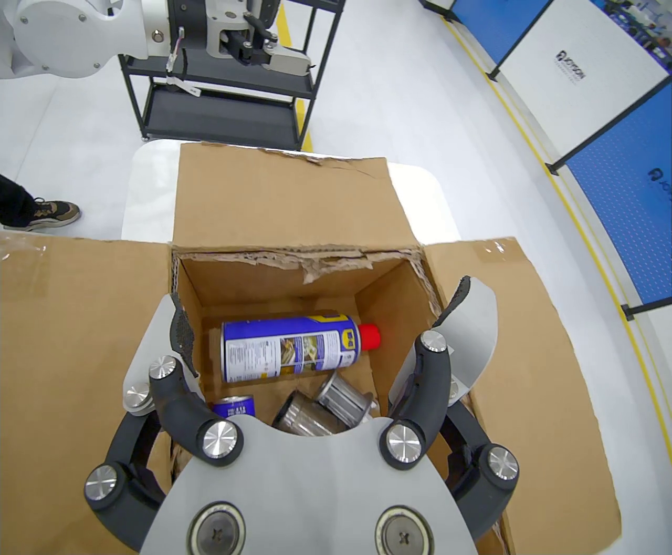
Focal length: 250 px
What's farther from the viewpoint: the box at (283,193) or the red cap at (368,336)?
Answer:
red cap
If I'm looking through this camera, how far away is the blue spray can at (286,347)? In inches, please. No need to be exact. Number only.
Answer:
11
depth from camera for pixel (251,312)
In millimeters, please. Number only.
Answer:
341
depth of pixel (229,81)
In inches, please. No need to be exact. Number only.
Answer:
41
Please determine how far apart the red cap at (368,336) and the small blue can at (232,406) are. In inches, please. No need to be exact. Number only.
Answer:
7
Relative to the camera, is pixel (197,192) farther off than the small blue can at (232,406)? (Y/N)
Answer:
N.
